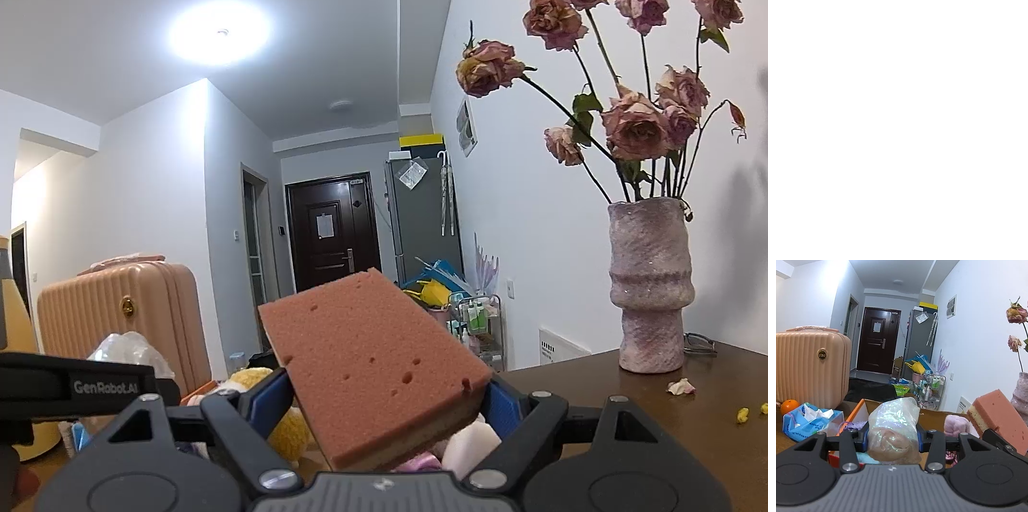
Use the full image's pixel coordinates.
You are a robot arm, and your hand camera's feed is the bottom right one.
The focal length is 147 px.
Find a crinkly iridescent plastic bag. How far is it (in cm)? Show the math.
Location: (893, 430)
Endpoints: (868, 432), (916, 430)
Span in the image = sqrt((916 - 868)**2 + (432 - 430)**2) = 48 px
True span ~ 3.9 cm
Depth = focal length * true span / span in the image = 147 * 3.9 / 48 = 11.9 cm
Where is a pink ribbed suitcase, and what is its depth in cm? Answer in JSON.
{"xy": [806, 365], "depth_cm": 34.4}
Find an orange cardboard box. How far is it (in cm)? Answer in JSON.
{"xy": [856, 409], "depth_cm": 31.2}
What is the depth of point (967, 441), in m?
0.082
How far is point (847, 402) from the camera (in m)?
0.506
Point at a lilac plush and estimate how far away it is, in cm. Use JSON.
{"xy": [956, 428], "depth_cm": 28.6}
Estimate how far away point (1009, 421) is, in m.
0.134
